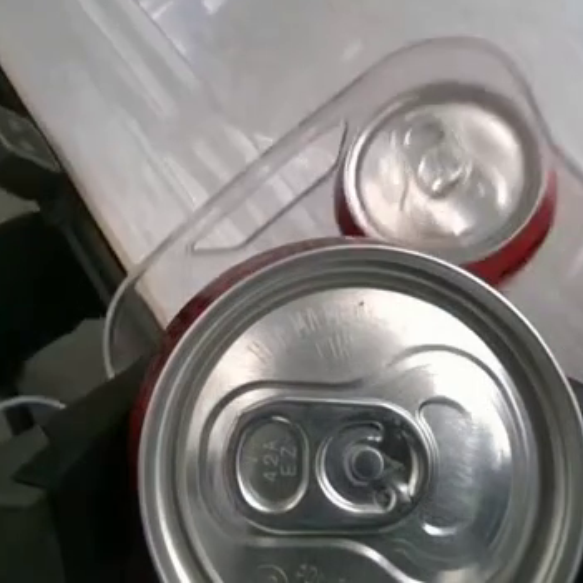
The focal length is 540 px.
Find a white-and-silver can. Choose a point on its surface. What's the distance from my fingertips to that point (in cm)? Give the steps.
Where the fingertips would meet: pixel (335, 376), depth ~ 10.9 cm
White-and-silver can: pixel (366, 449), depth ~ 7.3 cm
Forward = object depth - fingertip depth = 7.3 - 10.9 = -3.6 cm
Right of the fingertips ~ 0.1 cm
Down from the fingertips ~ 0.4 cm
Total distance = sqrt(forward**2 + right**2 + down**2) = sqrt((-3.6)**2 + 0.1**2 + 0.4**2) = 3.6 cm
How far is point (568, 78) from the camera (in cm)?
27.3
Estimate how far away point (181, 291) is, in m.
0.31
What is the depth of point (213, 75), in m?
0.32
